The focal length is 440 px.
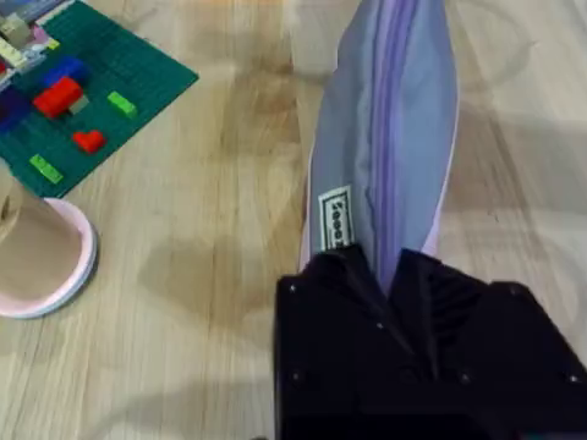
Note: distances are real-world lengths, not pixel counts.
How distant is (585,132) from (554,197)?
5.8 centimetres

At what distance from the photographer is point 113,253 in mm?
285

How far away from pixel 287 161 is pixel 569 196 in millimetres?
179

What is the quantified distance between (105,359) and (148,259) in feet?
0.213

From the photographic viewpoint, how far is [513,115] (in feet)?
1.050

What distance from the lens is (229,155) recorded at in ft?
1.035

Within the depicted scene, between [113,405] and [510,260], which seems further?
[510,260]

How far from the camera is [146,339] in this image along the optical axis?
25.8cm

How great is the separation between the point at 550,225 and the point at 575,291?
0.042 meters

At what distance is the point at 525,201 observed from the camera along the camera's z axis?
28.9 centimetres

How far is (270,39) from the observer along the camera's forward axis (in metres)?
0.367

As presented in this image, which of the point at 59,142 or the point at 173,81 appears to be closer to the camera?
the point at 59,142

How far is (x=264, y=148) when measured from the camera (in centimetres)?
31.7

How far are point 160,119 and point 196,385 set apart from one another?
0.197 meters

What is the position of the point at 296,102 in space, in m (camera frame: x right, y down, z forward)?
(0.002, -0.088, 0.335)

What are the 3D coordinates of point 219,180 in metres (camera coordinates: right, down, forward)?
(-0.052, -0.028, 0.307)

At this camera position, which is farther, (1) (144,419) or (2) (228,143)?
(2) (228,143)

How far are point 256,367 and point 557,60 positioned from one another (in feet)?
1.007

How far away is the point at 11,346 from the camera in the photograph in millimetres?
260

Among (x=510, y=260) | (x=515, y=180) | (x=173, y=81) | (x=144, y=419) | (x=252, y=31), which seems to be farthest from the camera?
(x=252, y=31)

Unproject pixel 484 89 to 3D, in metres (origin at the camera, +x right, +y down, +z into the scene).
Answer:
(0.137, -0.094, 0.331)

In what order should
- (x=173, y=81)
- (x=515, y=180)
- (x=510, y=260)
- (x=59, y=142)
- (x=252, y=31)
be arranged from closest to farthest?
(x=510, y=260), (x=515, y=180), (x=59, y=142), (x=173, y=81), (x=252, y=31)

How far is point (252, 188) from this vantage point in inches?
11.91
